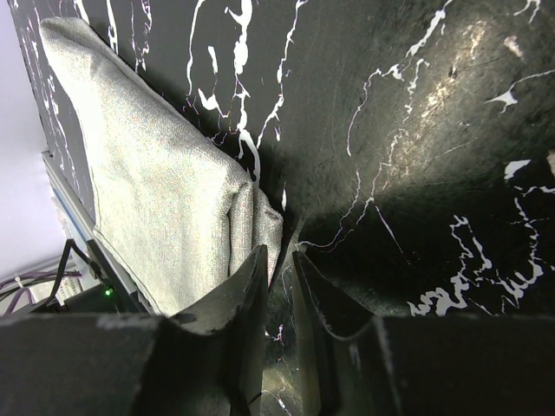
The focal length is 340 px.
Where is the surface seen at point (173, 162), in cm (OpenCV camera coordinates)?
(-5.7, -2.6, 17.8)

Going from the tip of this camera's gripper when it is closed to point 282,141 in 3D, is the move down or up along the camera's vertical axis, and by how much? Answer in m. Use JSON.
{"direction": "up", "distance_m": 0.047}

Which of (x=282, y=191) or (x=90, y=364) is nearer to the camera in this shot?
(x=90, y=364)

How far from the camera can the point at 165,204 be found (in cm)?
22.0

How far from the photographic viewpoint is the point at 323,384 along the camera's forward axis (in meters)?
0.058

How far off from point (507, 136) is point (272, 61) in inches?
3.18

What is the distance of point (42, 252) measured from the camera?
2.405 ft

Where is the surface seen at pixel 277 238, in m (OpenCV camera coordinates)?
(-0.002, 0.012, 0.152)

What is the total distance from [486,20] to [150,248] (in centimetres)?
27.9

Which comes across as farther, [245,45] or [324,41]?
[245,45]

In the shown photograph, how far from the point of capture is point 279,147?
0.137m

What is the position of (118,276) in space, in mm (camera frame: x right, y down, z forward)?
(-224, 88, 464)

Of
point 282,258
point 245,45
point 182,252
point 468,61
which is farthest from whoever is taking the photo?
point 182,252

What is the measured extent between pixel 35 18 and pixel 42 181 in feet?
1.299

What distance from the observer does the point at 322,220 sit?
13.3 cm

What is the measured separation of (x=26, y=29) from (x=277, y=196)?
402mm

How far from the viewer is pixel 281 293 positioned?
0.568 feet

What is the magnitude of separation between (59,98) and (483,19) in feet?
1.385

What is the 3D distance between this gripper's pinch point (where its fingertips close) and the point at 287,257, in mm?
11

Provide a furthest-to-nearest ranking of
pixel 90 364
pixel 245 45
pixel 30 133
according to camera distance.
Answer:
pixel 30 133, pixel 245 45, pixel 90 364

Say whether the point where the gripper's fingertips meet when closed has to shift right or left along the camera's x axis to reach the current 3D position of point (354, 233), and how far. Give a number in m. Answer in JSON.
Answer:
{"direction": "right", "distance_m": 0.028}

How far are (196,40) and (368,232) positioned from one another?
0.114 metres

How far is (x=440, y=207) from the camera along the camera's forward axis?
0.315 ft

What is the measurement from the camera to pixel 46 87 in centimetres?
39.7

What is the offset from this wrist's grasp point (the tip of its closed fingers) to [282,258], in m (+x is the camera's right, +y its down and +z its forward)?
(0.002, 0.003, 0.013)

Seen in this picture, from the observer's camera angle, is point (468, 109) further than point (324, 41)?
No

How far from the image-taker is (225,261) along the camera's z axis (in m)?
0.178
